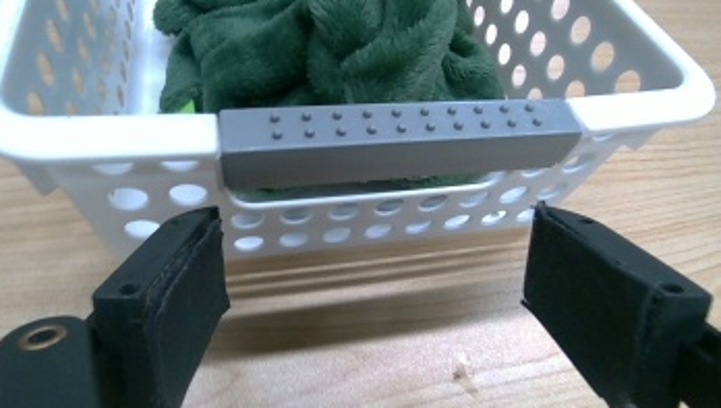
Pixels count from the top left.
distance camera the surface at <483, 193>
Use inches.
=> 5.6 in.
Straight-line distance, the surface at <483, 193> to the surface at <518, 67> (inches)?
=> 2.9 in.
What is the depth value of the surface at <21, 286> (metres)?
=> 0.134 m.
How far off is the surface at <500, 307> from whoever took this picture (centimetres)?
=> 16.0 cm.
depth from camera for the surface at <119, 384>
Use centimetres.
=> 6.3 cm.
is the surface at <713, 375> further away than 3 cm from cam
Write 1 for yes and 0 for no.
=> 1
